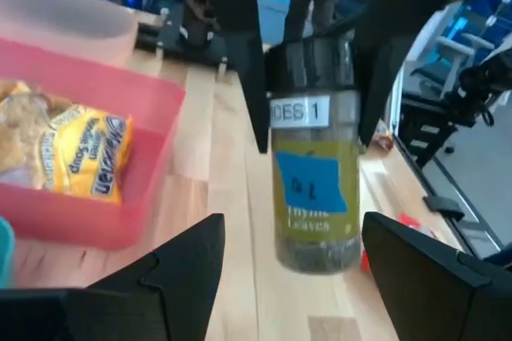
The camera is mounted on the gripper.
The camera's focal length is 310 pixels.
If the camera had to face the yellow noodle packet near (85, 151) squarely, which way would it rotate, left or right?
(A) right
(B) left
B
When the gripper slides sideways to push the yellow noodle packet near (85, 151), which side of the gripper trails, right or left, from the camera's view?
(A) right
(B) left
A
